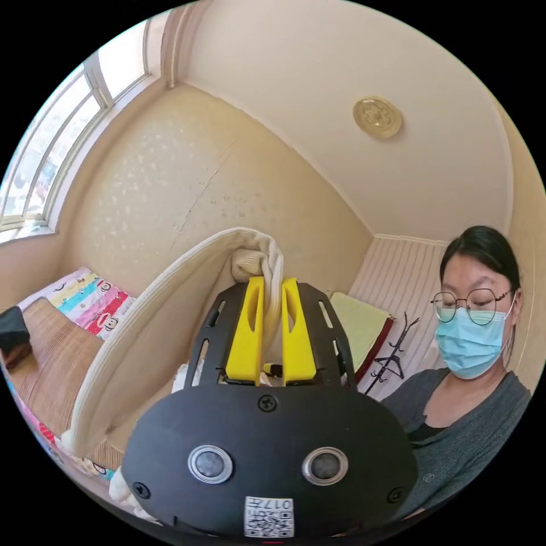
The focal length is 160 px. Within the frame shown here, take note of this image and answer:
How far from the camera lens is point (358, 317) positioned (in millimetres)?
1819

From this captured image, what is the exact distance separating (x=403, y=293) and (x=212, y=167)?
271.5 centimetres

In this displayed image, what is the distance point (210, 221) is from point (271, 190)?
0.724 metres

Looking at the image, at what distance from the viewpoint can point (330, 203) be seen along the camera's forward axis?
197.5cm

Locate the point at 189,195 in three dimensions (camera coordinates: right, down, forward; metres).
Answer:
(-0.780, -0.751, 1.216)

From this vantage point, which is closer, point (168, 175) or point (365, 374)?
point (168, 175)

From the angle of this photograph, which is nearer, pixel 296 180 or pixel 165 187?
pixel 165 187

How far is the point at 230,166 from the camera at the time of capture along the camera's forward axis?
4.348 feet

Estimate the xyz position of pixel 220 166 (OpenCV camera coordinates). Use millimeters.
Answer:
(-528, -1089, 1284)

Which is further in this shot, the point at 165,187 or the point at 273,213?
the point at 273,213

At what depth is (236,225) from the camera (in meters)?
1.474

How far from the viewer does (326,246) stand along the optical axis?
2.039 metres

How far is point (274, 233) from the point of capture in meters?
1.666

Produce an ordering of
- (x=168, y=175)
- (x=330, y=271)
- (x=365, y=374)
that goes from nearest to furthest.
(x=168, y=175) → (x=365, y=374) → (x=330, y=271)

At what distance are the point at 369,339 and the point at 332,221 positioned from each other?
1.573 m

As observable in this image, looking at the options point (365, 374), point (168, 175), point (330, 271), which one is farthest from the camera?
point (330, 271)

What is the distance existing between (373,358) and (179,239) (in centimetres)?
244.3

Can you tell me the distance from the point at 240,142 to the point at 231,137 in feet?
0.382

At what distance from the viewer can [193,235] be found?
4.271 feet

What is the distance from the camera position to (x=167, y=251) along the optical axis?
1216mm

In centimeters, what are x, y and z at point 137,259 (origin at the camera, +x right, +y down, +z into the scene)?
(-121.4, -17.0, 110.1)

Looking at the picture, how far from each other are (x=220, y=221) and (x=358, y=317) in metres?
1.905

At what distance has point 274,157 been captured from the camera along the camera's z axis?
150.6 cm
